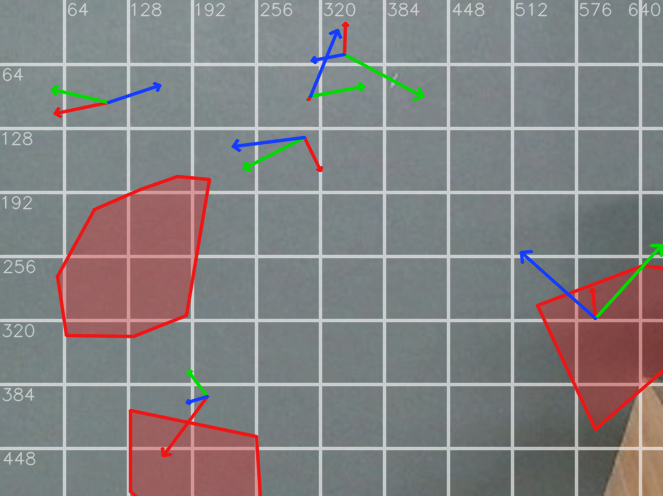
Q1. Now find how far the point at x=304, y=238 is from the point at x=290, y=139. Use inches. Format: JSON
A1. {"answer_in": 2.5}

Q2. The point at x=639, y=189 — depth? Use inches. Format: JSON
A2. {"answer_in": 20.9}

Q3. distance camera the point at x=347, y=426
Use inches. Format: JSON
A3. {"answer_in": 23.2}

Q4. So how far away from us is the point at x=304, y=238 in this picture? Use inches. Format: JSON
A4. {"answer_in": 22.7}

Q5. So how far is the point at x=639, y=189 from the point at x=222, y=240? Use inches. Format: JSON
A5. {"answer_in": 10.9}

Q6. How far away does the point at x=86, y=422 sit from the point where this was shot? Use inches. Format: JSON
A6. {"answer_in": 24.5}

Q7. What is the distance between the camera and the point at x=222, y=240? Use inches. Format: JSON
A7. {"answer_in": 23.1}

